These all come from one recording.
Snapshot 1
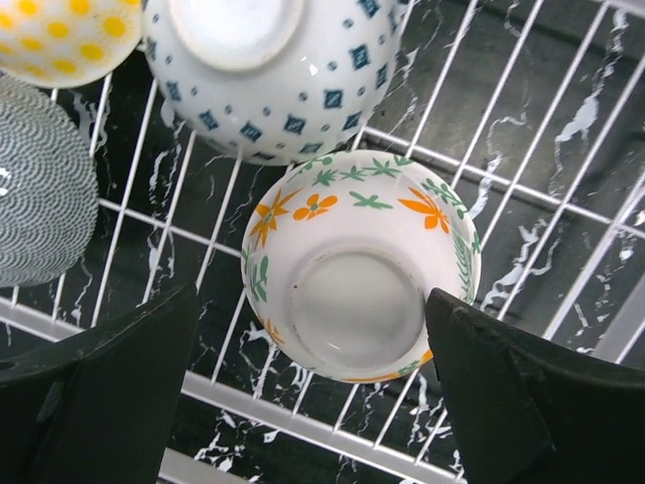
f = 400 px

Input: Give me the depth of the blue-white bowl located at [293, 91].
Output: 14.7 cm
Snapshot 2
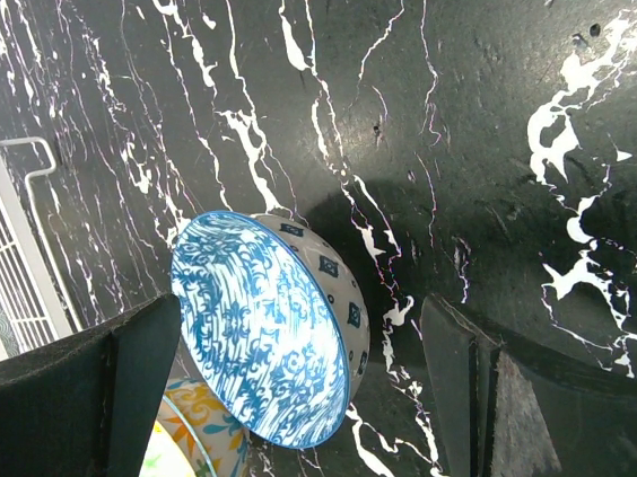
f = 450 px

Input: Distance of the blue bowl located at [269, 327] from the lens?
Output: 25.8 cm
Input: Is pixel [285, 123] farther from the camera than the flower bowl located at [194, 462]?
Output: Nope
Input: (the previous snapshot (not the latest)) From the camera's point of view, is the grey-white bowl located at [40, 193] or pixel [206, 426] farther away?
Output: Pixel [206, 426]
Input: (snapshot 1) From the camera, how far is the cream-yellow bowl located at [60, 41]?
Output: 17.4 cm
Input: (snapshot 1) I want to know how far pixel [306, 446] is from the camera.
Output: 29.1 cm
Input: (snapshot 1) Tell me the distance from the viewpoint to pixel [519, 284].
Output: 24.4 cm
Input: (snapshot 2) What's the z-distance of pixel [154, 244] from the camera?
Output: 35.7 cm
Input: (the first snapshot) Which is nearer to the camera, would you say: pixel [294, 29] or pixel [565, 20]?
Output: Pixel [294, 29]
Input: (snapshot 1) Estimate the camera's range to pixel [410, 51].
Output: 22.1 cm
